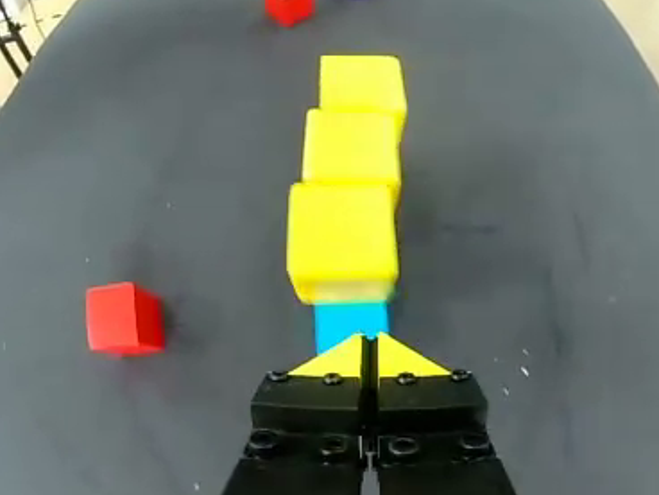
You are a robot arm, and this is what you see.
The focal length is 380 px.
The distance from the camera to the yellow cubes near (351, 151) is 11.9 centimetres.
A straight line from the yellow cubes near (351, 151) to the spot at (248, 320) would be 10.7 centimetres long.
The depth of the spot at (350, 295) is 12.4 centimetres.
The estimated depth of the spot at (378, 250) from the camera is 11.0 centimetres.
